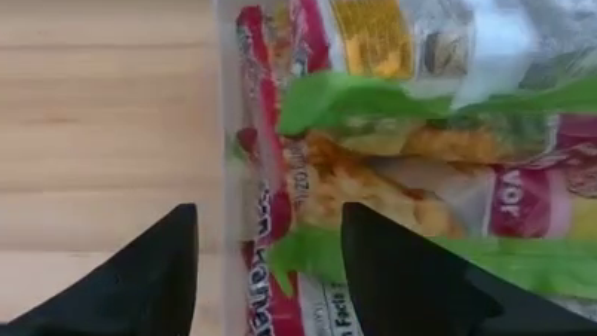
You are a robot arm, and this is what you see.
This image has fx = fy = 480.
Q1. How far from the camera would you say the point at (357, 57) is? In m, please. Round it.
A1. About 0.13 metres

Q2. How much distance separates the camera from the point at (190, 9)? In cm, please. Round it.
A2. About 23 centimetres

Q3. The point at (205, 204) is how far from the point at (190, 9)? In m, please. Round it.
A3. About 0.10 metres

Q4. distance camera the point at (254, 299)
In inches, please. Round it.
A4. About 5 inches

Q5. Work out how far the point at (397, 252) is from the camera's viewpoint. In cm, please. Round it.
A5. About 8 centimetres

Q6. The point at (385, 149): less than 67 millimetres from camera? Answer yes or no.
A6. No

